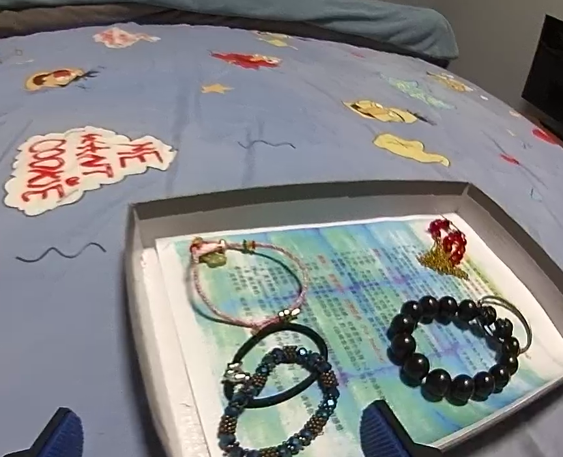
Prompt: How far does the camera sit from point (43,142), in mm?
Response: 342 millimetres

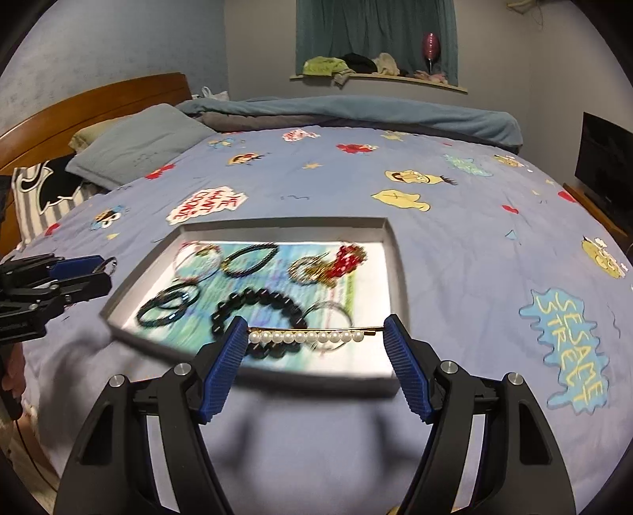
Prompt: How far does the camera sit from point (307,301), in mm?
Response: 228 millimetres

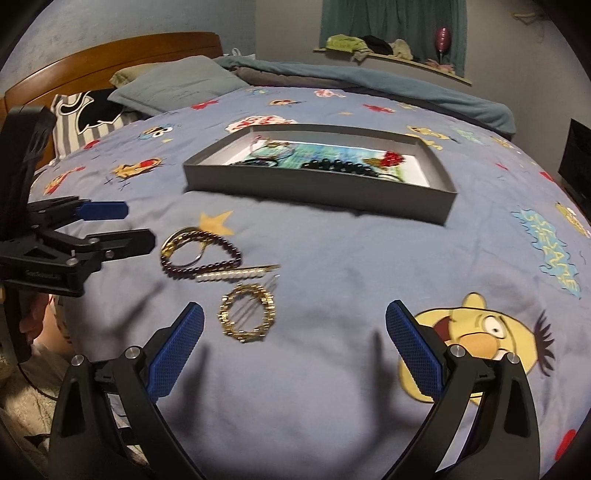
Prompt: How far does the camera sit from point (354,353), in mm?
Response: 119 millimetres

